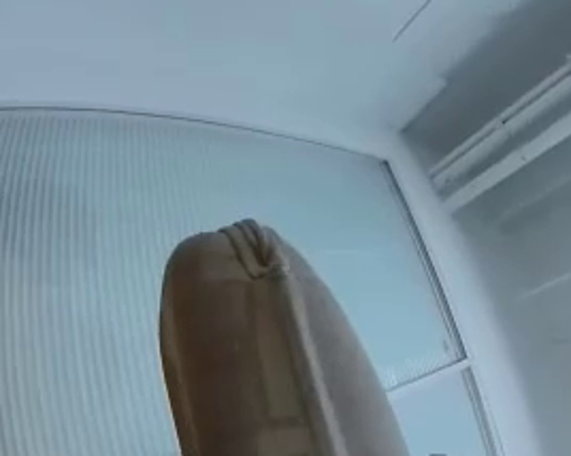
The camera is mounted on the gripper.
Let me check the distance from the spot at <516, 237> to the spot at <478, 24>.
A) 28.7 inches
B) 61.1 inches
B
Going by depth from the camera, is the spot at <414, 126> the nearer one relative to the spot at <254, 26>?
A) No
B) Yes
A
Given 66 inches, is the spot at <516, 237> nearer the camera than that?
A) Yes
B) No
B
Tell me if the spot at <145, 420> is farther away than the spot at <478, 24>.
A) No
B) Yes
A
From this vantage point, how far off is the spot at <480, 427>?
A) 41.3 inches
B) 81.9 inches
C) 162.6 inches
A
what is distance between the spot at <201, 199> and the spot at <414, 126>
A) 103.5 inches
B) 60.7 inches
B
